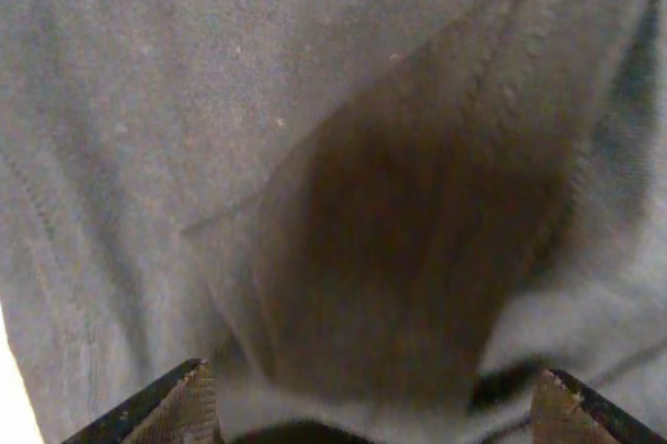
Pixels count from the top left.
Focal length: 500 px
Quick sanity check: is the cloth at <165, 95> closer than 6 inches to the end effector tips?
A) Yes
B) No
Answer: A
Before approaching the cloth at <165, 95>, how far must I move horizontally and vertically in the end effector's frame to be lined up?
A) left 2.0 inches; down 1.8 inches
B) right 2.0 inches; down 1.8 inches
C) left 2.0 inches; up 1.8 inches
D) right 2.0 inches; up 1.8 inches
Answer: C
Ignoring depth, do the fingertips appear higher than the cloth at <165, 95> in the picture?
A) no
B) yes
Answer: A
